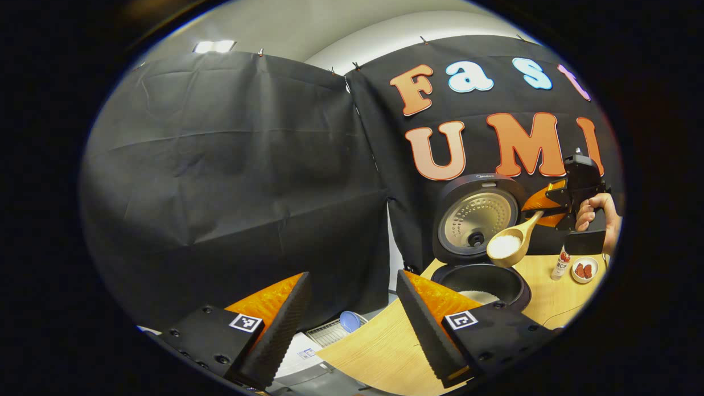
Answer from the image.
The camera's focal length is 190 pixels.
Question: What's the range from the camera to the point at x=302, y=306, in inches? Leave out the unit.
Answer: 4.6

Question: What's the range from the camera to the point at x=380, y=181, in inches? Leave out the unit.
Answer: 46.6

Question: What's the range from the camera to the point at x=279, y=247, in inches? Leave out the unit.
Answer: 23.8

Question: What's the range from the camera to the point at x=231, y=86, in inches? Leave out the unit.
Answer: 19.3

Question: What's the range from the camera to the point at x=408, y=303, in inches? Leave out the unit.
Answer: 4.3

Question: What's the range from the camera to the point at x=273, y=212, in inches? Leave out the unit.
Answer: 23.8

